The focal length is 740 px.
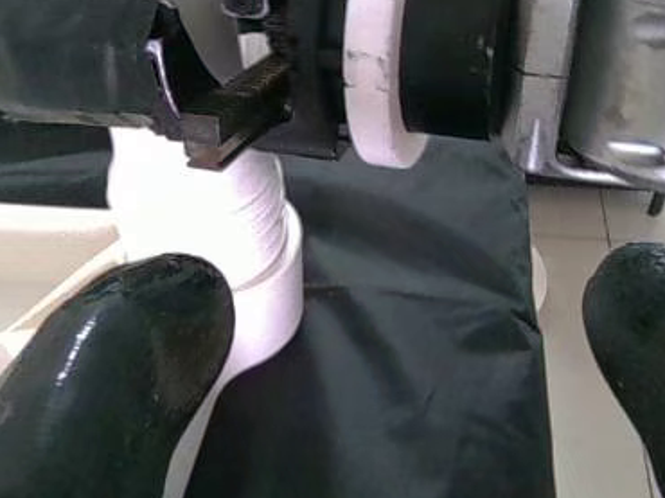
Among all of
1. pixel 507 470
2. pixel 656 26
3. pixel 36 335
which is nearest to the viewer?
pixel 36 335

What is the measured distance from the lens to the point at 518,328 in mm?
236

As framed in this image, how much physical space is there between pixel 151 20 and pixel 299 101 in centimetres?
3.1

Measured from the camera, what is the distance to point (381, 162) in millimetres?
151

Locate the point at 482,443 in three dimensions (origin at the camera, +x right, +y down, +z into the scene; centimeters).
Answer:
(4.3, 5.5, 20.7)

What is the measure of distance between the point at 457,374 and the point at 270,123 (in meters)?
0.118

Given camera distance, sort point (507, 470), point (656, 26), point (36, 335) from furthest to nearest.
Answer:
point (507, 470) → point (656, 26) → point (36, 335)

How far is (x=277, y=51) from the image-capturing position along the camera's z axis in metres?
0.141

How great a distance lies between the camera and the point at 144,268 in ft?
0.304

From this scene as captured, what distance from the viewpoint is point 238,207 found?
20.3cm

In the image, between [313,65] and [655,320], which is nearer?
[655,320]

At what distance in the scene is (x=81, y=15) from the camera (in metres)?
0.134

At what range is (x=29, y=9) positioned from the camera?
13.9 centimetres

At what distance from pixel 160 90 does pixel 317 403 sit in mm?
122

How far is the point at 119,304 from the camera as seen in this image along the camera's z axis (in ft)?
0.263

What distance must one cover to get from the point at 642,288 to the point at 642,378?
0.040 ft

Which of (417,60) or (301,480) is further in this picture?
(301,480)

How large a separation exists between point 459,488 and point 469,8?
130 millimetres

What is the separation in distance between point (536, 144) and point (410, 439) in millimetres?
106

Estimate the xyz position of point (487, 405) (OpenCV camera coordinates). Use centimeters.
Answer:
(4.6, 4.6, 21.6)

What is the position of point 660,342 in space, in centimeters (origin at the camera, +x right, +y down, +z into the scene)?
(3.7, 1.1, 8.2)

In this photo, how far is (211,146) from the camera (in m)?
0.127
